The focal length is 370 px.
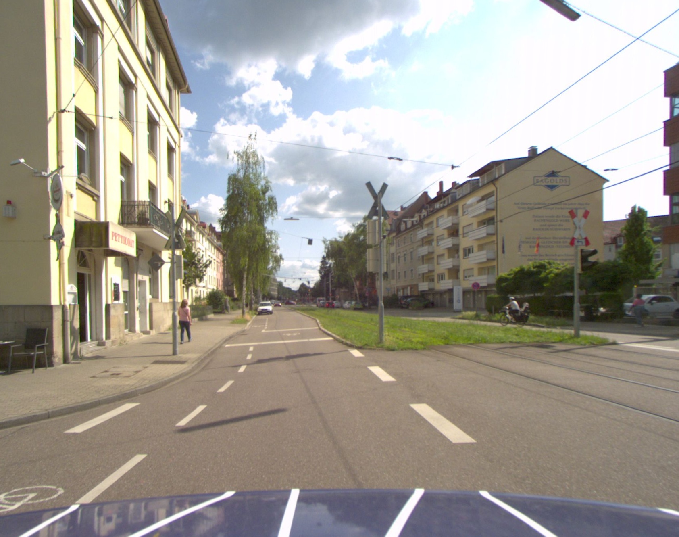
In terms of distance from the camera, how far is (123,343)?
12.4 metres

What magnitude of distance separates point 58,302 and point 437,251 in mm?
54618

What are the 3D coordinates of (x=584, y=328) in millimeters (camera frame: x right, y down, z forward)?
(12856, 3332, 21103)

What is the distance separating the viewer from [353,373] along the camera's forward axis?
8.32 meters

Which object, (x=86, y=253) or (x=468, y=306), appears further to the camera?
(x=468, y=306)

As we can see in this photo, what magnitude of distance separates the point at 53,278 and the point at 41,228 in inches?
48.9

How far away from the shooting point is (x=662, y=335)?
1730 cm

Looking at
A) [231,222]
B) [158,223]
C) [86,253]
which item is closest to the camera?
[86,253]

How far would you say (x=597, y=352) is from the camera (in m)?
11.4

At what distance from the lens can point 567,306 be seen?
86.3 feet

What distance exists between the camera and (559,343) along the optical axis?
1321 cm

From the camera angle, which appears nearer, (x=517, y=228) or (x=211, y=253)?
(x=517, y=228)

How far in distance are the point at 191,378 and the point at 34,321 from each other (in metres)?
4.14

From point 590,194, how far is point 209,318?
144 feet

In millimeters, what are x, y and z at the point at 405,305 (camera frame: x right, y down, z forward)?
(9150, 5540, 54342)

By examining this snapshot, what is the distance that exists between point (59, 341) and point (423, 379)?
8914 mm

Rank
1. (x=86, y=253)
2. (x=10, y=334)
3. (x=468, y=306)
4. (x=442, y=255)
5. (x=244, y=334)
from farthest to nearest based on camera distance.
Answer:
(x=442, y=255) > (x=468, y=306) > (x=244, y=334) > (x=86, y=253) > (x=10, y=334)

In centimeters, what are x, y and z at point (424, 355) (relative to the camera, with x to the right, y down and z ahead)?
(233, 248, 1051)

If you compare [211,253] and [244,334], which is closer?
[244,334]

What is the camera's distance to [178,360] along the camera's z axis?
1026cm

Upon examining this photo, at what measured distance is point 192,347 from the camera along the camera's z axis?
13004 millimetres

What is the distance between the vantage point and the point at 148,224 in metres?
13.1

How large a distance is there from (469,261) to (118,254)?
4545cm
